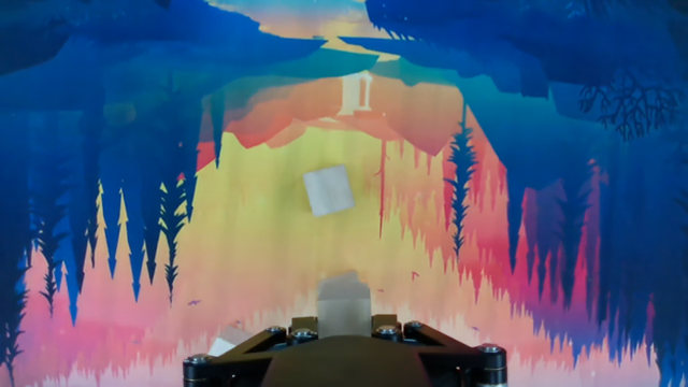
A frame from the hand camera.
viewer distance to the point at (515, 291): 14 inches.
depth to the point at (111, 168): 14 inches.
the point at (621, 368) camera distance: 15 inches.
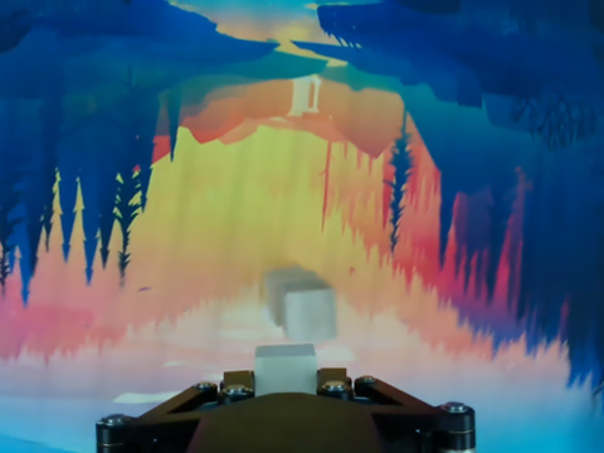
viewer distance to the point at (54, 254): 17 inches.
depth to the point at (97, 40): 16 inches.
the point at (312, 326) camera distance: 13 inches.
